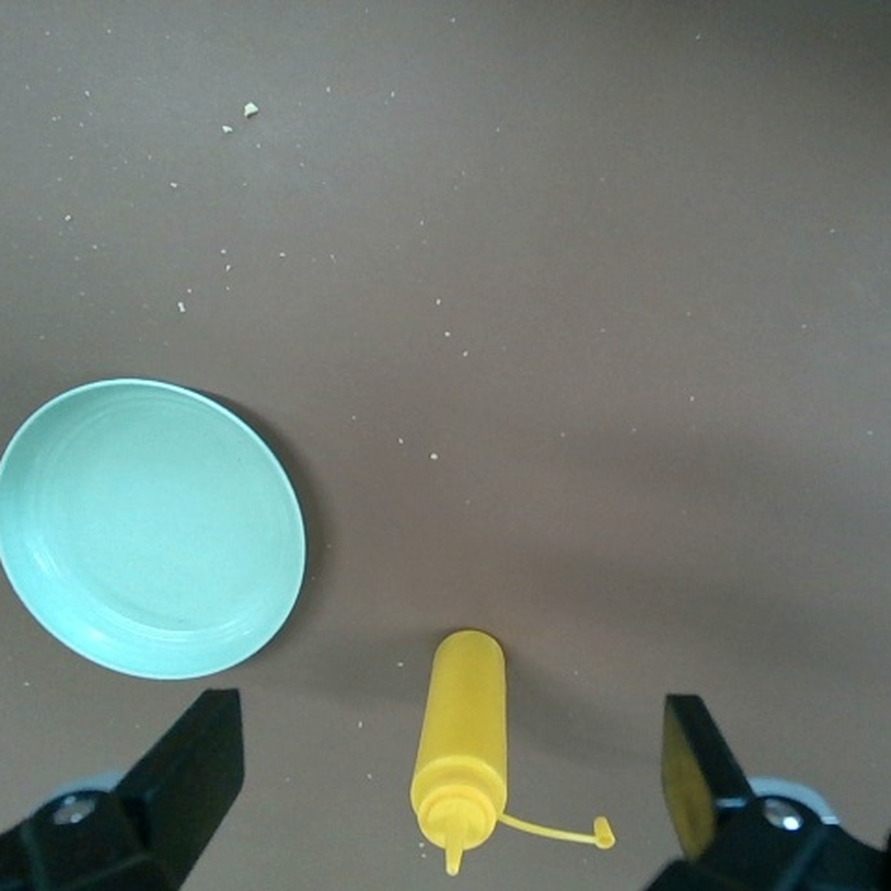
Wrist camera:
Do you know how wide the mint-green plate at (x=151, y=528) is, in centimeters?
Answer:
19.7 cm.
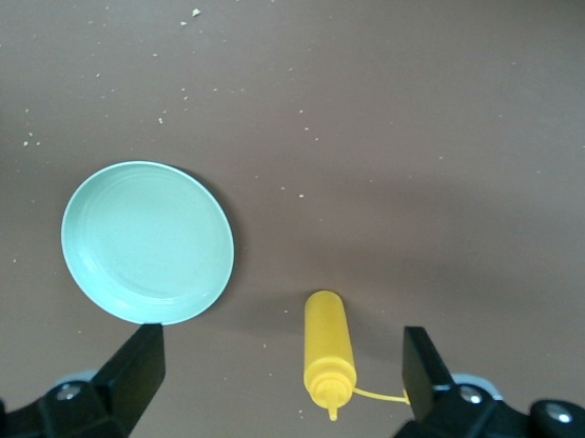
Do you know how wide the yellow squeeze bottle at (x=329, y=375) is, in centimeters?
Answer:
4.5 cm.
